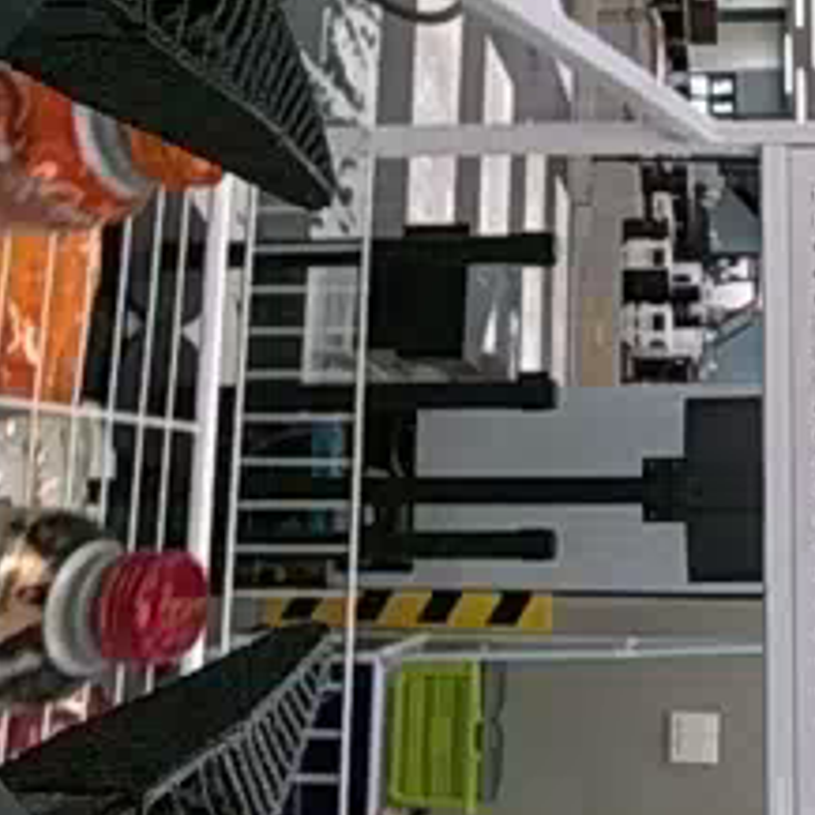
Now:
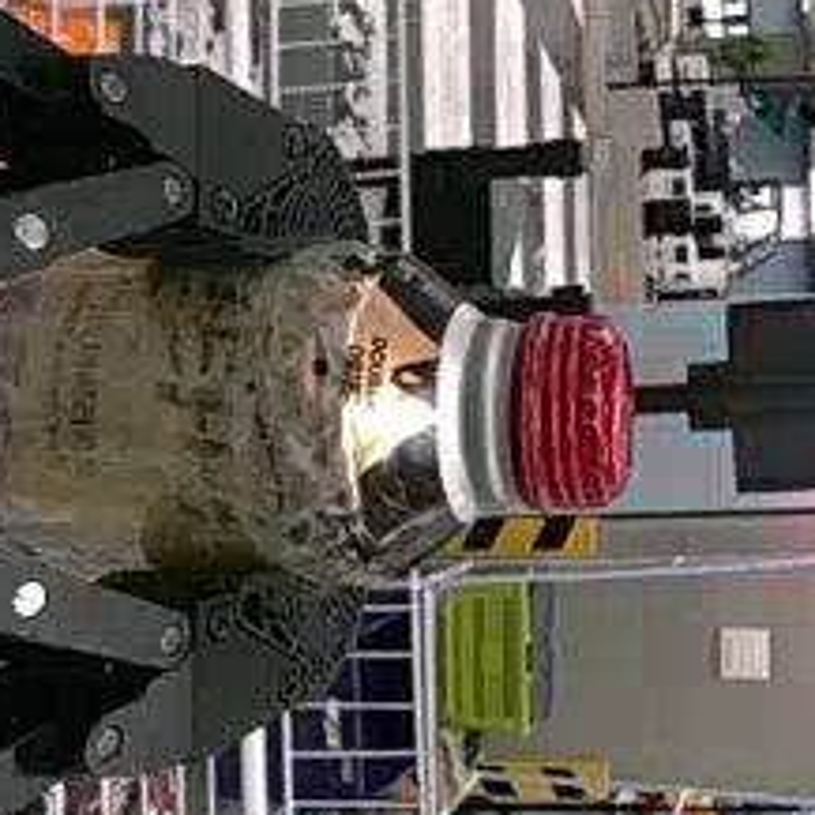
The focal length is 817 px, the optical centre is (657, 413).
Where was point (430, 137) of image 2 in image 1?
[413, 210]
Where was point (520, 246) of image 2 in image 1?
[494, 317]
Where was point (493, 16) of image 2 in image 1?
[483, 92]
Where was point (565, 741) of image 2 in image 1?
out of view
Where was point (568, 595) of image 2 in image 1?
[520, 673]
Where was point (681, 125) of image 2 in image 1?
[662, 198]
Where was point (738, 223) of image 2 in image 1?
[715, 293]
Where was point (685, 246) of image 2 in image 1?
[662, 314]
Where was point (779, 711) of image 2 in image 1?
[723, 810]
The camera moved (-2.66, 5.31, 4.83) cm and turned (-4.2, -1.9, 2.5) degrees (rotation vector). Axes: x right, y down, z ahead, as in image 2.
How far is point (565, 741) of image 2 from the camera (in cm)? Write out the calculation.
Match in image 1: out of view, so can't triangulate
Depth by eye ~ 208.1 cm
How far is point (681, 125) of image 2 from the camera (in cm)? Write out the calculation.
Match in image 1: (662, 198)
Lens distortion: small
Corrected for the turn = (662, 198) rotated by (4.2, 1.9, -2.5) degrees = (679, 132)
Disparity in y = 132 - 125 = 7 px, too small to triangulate
Depth by eye ~ 881.3 cm
